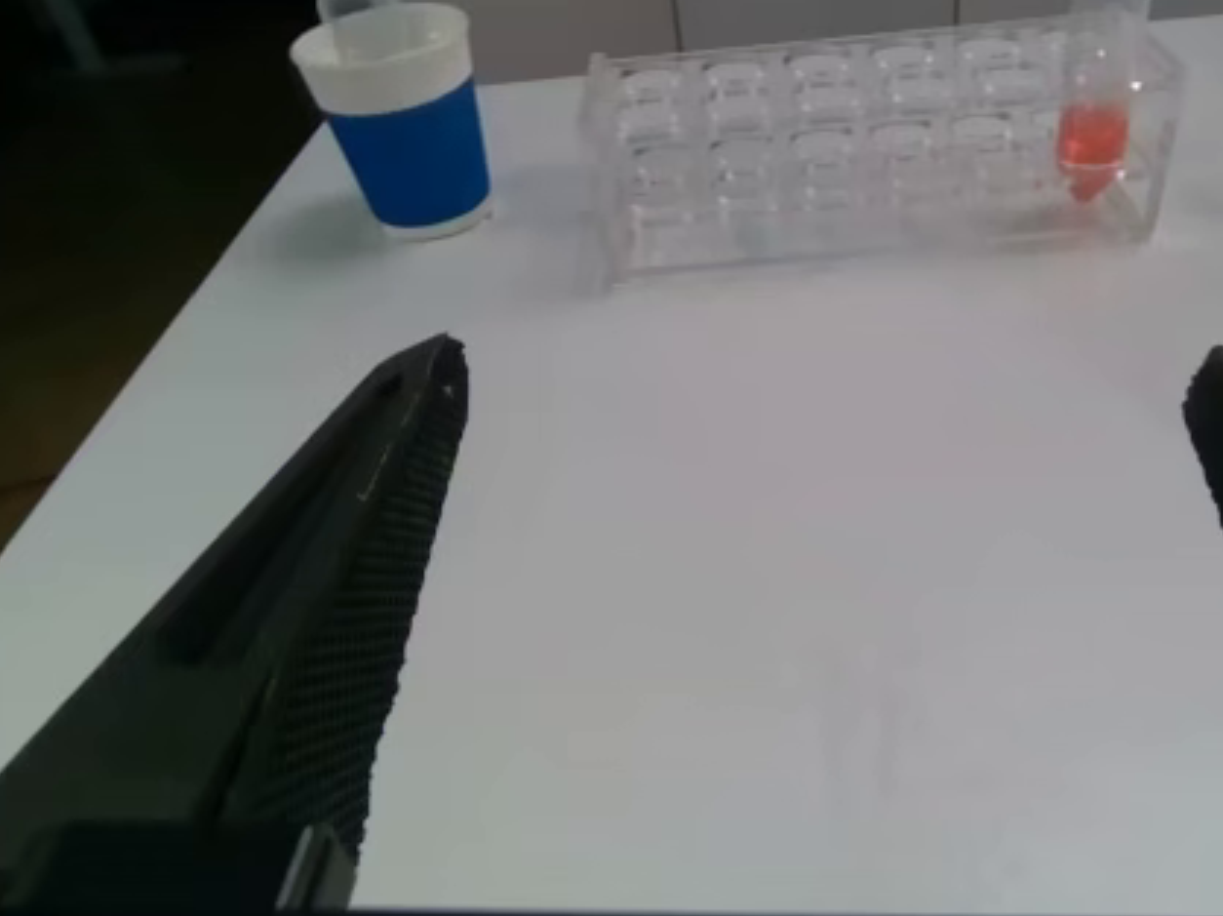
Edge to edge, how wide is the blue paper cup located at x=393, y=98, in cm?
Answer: About 6.4 cm
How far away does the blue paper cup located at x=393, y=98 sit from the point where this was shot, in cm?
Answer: About 40.9 cm
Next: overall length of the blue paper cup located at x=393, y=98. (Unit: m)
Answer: About 0.106 m
